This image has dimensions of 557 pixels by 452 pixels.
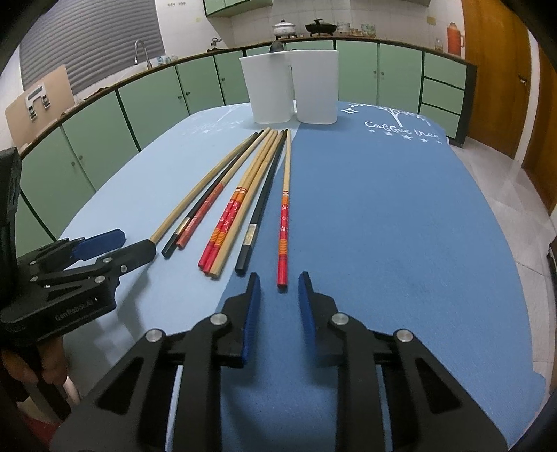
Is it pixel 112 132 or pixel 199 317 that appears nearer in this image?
pixel 199 317

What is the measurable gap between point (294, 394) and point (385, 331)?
6.0cm

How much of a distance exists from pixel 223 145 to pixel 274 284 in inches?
9.25

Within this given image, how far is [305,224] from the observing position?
16.1 cm

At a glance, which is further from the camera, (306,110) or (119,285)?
(306,110)

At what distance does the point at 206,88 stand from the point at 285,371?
195.7 centimetres

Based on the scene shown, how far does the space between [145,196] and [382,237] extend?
260 millimetres

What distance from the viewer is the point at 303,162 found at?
226 mm

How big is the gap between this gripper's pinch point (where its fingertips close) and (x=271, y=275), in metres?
0.01

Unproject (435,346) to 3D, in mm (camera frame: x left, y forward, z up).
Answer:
(-90, 84, -68)

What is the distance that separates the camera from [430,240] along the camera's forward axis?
0.14 meters

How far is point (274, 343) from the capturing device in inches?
4.09

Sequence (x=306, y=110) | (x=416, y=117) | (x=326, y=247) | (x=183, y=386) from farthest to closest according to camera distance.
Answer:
(x=416, y=117), (x=306, y=110), (x=326, y=247), (x=183, y=386)

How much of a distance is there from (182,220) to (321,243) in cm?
12.5

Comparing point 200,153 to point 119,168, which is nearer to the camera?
point 200,153

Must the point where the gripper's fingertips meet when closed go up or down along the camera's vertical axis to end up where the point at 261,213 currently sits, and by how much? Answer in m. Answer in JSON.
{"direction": "up", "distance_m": 0.048}

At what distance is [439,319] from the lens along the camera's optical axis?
0.310ft

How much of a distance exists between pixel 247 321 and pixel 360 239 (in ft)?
0.33

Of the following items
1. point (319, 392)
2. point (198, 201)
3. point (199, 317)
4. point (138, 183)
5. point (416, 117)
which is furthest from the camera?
point (416, 117)

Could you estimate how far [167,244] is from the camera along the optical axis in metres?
0.16

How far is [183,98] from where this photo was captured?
4.275 ft

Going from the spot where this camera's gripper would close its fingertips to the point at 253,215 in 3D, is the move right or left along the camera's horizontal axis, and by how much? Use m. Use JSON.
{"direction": "left", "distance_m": 0.022}

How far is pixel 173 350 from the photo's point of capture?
0.06m

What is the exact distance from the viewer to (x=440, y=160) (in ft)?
0.69

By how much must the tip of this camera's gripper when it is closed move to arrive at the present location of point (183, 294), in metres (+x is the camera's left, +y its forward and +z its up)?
(0.066, 0.001, -0.009)

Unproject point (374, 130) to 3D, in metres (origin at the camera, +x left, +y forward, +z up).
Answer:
(-0.145, 0.278, 0.148)

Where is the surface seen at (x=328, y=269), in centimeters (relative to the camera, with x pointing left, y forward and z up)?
(-3.2, 13.3, -2.7)
